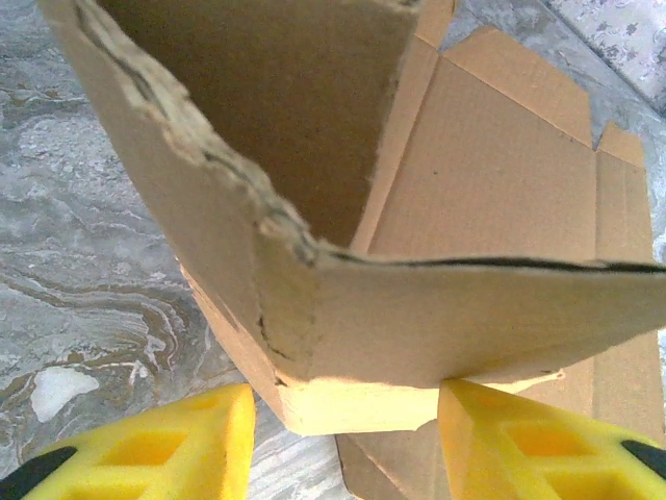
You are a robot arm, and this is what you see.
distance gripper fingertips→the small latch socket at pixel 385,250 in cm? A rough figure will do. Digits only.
can't see any small latch socket
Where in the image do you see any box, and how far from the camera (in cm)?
313,314, 5 cm
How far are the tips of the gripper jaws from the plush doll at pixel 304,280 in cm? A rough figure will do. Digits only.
not found
